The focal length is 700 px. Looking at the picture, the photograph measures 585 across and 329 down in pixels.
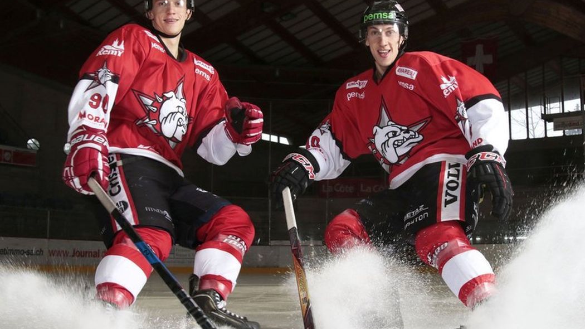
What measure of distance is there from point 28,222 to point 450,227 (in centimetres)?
802

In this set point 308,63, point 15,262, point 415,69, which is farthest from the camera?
point 308,63

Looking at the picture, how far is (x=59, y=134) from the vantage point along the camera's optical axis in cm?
1329

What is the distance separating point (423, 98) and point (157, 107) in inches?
38.8

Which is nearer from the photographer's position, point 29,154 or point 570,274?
point 570,274

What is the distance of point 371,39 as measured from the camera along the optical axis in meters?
2.75

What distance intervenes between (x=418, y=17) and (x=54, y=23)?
7145 mm

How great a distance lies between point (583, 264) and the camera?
2430mm

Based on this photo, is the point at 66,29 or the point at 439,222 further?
the point at 66,29

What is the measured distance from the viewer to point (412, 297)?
13.7ft

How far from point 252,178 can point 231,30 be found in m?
3.17

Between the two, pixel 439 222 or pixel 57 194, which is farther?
pixel 57 194

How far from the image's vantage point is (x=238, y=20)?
13.4 metres

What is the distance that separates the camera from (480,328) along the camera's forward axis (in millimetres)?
2098

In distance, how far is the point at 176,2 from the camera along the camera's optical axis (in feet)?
9.12

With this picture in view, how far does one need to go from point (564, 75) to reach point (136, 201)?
54.7 feet

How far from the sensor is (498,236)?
10.2 meters

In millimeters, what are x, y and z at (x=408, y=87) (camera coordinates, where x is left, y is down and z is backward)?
(-431, -284, -2590)

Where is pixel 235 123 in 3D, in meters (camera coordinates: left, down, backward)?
(0.22, -0.16, -2.72)

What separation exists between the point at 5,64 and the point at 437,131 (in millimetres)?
11743

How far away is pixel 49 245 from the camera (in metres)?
9.43

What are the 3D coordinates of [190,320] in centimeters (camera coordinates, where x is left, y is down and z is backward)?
(38, 59, -264)

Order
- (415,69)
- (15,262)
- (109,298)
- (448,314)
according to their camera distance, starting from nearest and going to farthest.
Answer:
1. (109,298)
2. (415,69)
3. (448,314)
4. (15,262)
